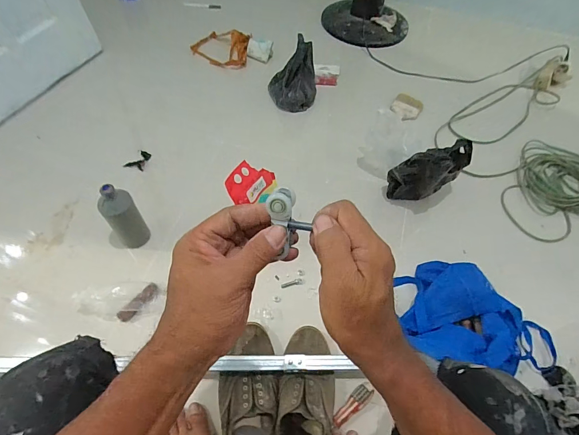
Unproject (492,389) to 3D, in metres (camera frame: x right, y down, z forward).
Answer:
(0.215, 0.182, 0.363)

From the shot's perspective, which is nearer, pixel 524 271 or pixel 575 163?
pixel 524 271

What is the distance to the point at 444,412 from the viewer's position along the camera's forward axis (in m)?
0.262

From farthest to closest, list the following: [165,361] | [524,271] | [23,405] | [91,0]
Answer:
[91,0] → [524,271] → [23,405] → [165,361]

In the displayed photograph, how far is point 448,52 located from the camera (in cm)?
158.6

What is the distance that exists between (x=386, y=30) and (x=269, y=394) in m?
1.449

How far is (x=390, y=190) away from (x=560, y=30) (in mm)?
1029

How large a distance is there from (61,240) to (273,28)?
4.129 ft

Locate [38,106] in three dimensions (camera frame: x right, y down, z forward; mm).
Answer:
(-829, -365, 1131)

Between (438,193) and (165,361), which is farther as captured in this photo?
(438,193)

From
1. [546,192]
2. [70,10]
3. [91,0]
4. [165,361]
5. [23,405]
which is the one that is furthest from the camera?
[91,0]

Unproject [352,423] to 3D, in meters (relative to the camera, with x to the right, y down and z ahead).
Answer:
(0.125, 0.408, 0.678)

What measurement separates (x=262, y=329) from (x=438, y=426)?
1.738ft

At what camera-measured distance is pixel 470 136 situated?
1176 millimetres

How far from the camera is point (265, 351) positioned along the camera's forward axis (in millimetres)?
740

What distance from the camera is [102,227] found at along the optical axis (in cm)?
90.0

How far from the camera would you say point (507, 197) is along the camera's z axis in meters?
1.040

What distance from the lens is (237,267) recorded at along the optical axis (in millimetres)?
266

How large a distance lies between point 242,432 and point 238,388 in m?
0.077

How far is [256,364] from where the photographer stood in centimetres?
68.8

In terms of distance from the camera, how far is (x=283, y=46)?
1573 mm

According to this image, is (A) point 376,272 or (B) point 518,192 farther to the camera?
(B) point 518,192

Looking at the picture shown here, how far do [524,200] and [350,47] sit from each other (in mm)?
953
